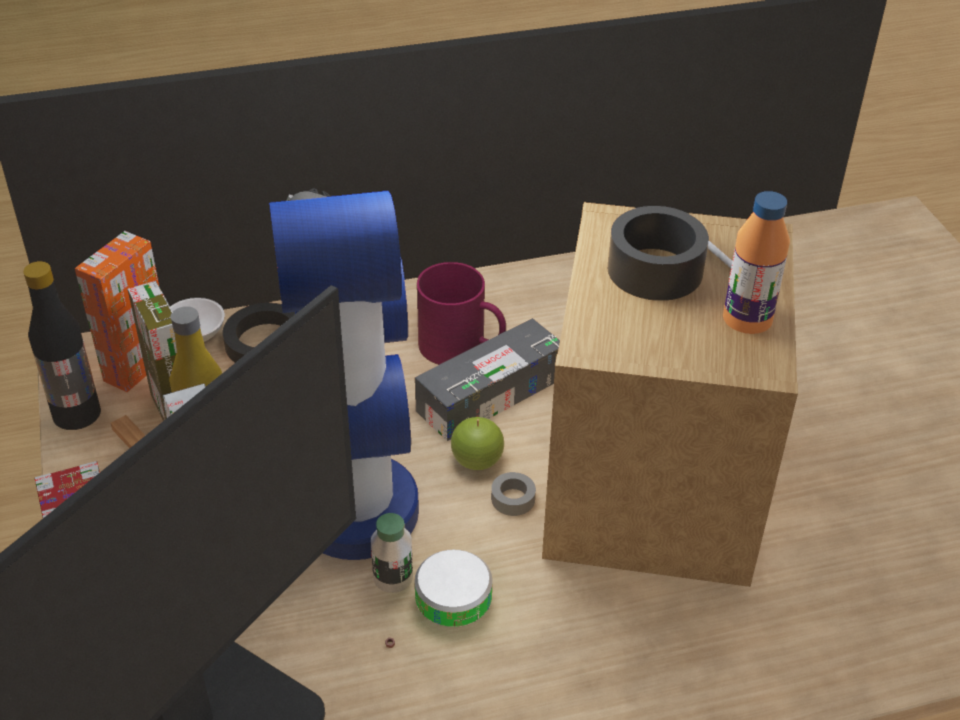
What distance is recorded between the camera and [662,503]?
1366mm

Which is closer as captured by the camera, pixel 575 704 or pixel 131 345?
pixel 575 704

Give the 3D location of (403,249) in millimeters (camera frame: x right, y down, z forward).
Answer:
(-124, -178, 2069)

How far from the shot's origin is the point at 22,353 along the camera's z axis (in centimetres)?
303.9

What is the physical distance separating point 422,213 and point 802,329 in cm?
62.8

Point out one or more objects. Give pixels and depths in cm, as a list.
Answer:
- box (487, 377): 159.5 cm
- can (453, 588): 138.3 cm

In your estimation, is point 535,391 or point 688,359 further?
point 535,391

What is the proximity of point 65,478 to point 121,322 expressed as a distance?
0.762ft

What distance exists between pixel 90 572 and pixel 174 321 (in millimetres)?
450

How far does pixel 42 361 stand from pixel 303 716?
549 millimetres

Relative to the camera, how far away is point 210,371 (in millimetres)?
1456

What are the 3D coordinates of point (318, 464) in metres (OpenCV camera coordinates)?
(-0.157, 0.102, 1.247)

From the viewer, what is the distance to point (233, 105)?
181.7 centimetres

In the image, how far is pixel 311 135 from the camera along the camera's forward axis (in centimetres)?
188.4

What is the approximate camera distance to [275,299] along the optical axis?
2064 millimetres

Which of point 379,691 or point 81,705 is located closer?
point 81,705

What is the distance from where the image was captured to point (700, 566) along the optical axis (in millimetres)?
1424

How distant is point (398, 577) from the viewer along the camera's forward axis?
140.5cm
